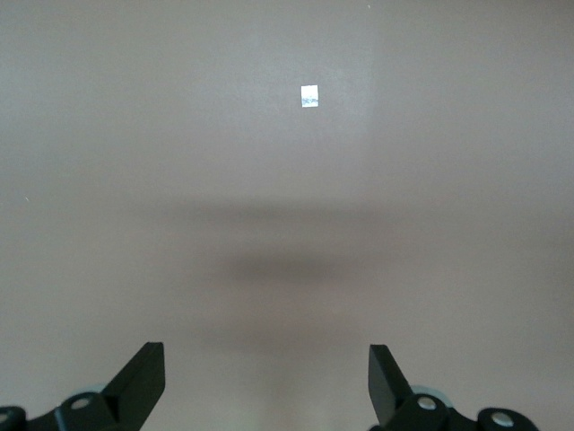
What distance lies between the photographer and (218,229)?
560mm

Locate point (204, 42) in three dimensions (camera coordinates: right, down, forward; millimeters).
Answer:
(-121, -252, 493)

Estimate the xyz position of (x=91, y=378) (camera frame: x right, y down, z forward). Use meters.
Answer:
(-0.363, 0.292, 0.632)

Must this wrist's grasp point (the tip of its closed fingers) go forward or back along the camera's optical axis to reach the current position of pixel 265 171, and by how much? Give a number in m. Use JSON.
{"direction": "forward", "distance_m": 0.373}

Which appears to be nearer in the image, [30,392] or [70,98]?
[70,98]

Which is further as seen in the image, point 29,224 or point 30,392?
point 30,392

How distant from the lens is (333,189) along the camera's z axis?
542 millimetres

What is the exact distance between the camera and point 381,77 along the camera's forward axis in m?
0.50

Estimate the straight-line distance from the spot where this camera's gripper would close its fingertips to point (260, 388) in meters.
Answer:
0.53

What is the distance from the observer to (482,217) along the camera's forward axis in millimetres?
550

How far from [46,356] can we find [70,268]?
18.4cm

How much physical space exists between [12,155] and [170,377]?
17.80 inches

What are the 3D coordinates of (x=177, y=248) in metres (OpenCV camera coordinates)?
(-0.185, 0.047, 0.569)

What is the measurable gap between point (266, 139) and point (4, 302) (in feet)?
1.75

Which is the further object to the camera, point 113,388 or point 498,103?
point 498,103

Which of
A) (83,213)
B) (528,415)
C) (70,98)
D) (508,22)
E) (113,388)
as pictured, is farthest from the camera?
(528,415)

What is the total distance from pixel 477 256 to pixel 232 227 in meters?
0.40

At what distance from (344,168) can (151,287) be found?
0.38 metres

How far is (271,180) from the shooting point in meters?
0.54

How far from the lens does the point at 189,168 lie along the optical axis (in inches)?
21.15

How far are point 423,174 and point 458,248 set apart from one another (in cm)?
13.7

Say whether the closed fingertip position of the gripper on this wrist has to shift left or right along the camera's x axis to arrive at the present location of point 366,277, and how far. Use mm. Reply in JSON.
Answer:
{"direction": "right", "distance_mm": 137}

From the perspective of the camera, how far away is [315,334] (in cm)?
60.4

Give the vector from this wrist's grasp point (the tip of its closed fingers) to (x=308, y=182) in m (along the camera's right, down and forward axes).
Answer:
(0.040, -0.119, 0.376)

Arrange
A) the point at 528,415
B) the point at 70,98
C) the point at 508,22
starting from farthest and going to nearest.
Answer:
the point at 528,415 > the point at 70,98 > the point at 508,22

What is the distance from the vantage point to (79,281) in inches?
23.04

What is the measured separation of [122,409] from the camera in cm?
11.4
